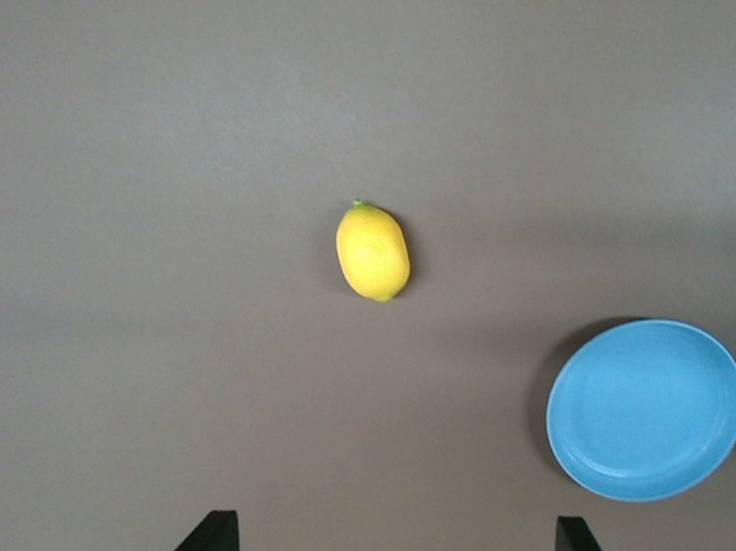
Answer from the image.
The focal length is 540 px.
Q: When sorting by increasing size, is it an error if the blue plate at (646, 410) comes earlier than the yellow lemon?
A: yes
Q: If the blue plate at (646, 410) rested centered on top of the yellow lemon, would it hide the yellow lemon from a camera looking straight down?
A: yes
